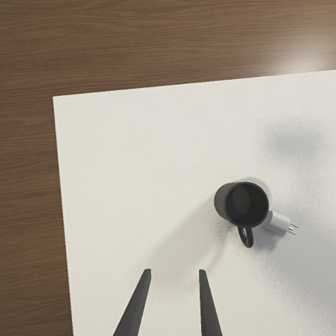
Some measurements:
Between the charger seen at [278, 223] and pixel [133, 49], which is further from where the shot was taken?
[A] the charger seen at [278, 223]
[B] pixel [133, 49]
B
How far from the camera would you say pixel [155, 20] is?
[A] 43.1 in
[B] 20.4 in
A
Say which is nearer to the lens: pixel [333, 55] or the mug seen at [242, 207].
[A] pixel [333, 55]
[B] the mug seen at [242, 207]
B
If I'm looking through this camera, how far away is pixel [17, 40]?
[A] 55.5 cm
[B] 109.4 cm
B
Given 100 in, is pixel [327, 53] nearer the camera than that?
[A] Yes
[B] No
A
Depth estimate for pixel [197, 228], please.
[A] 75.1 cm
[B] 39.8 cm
B
